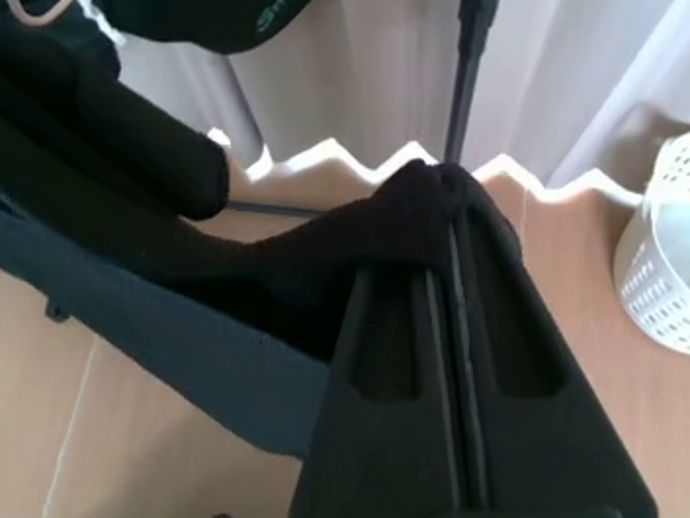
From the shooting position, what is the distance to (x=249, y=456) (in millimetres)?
1251

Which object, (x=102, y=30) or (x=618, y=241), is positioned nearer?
(x=102, y=30)

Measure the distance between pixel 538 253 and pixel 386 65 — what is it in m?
0.543

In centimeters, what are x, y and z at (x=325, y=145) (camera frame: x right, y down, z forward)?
(-4.0, -25.1, 140.7)

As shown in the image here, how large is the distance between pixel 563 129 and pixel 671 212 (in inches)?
14.01

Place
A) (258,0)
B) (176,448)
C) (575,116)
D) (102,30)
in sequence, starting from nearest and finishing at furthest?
(102,30) → (258,0) → (575,116) → (176,448)

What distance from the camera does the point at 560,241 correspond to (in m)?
1.329

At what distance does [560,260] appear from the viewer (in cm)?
131.7

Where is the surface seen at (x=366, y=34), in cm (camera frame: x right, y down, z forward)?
(3.4, -33.4, 93.2)

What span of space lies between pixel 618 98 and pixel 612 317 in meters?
0.492

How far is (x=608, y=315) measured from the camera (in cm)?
127.5

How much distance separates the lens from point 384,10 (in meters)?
0.905

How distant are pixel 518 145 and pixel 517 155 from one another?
3.9 cm

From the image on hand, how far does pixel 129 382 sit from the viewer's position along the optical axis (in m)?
1.307

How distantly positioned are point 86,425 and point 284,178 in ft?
2.084

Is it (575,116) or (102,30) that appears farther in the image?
(575,116)

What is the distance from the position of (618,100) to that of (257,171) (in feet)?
2.537

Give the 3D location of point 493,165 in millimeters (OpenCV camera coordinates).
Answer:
(330, -207, 1381)

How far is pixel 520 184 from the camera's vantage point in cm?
137.5

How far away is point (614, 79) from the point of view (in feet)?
3.015

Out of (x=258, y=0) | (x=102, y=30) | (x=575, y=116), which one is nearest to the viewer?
(x=102, y=30)

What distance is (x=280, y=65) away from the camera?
1.063 metres
